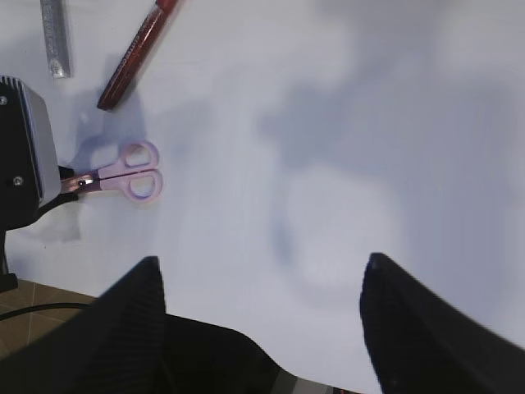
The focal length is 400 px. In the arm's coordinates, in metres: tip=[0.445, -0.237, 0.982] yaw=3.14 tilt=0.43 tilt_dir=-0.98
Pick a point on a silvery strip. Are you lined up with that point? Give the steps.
Silvery strip: pixel (53, 36)
Going straight down, the gripper lands at: (318, 196)
Offset right in the image ≈ -0.230 m
Offset up in the image ≈ 0.135 m
Image right, in the arm's axes = (cos(yaw), sin(yaw)) = (cos(3.14), sin(3.14)) = (-1.000, 0.002)
Image up, in the arm's axes = (-sin(yaw), cos(yaw)) = (-0.002, -1.000)
Move = offset right × image right + offset up × image up = -0.230 × (-1.000, 0.002) + 0.135 × (-0.002, -1.000) = (0.230, -0.135) m
New position = tip + move = (0.445, -0.237) + (0.230, -0.135) = (0.675, -0.372) m
Length of the move = √(0.230² + (-0.135)²) = 0.267 m
Lined up (within 0.02 m)? 0.267 ≥ 0.02, so no
